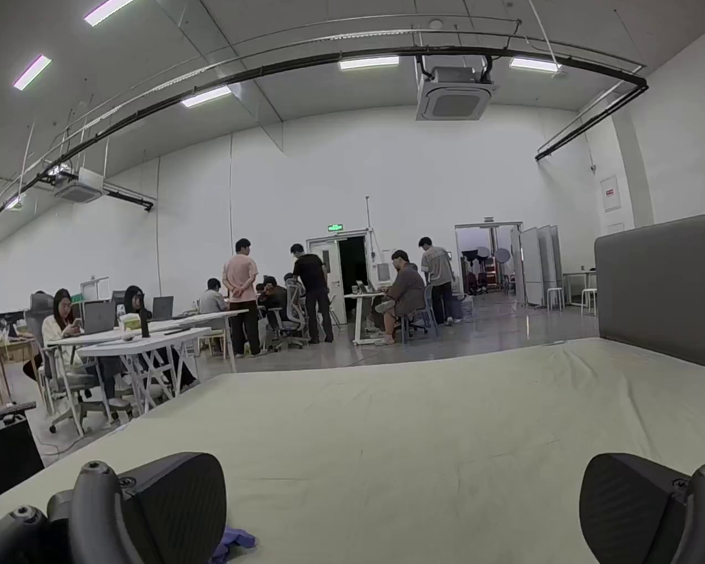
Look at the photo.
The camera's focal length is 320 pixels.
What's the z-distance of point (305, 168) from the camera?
Approximately 747.9 cm.

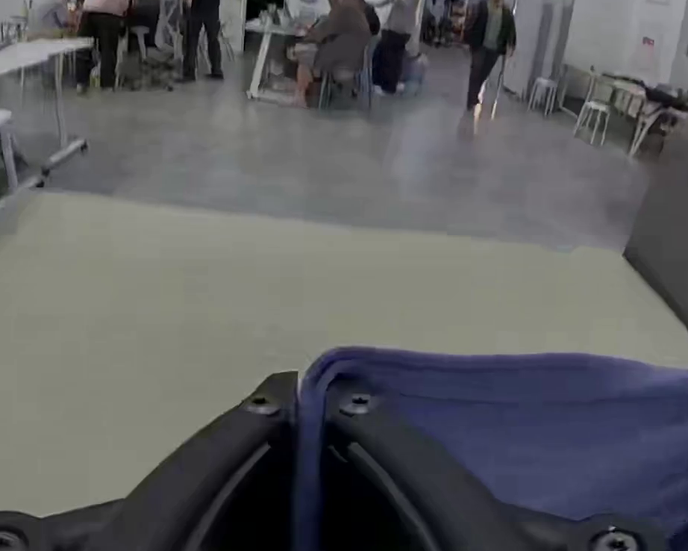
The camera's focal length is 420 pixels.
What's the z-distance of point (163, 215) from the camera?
Approximately 109.8 cm.

